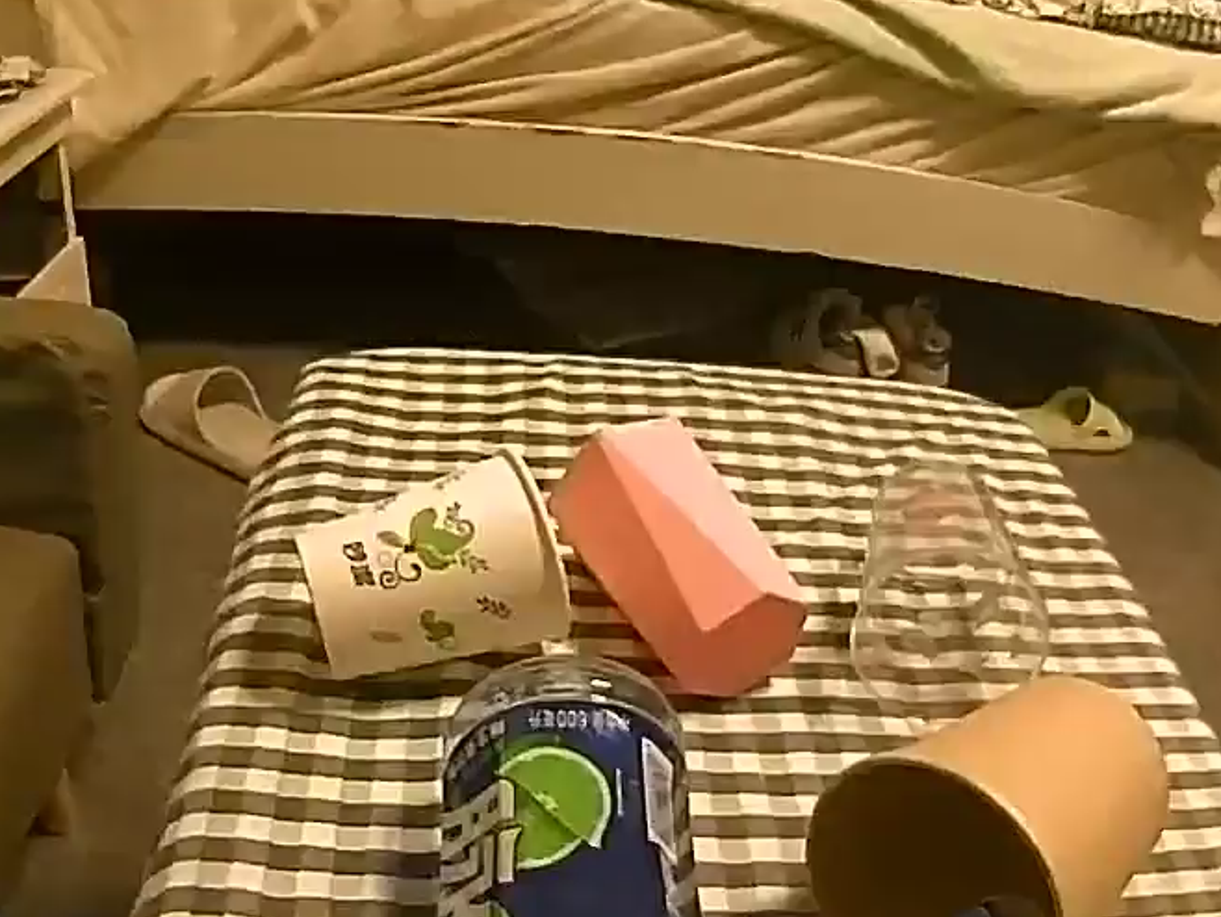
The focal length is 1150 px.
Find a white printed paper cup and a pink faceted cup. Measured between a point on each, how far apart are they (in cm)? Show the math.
White printed paper cup: at (436, 567), depth ≈ 37.3 cm
Pink faceted cup: at (668, 555), depth ≈ 39.5 cm
Offset in the image plane ≈ 8.0 cm
Depth offset = 39.5 - 37.3 = 2.2 cm
Total distance = √(offset in the image plane² + depth offset²) = √(8.0² + 2.2²) = 8.3 cm
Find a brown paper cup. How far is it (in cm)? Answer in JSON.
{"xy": [1019, 810], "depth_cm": 25.9}
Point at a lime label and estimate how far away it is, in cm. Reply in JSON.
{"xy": [572, 886], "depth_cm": 26.5}
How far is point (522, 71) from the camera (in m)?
1.342
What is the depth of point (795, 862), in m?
0.350
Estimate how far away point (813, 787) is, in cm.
37.4
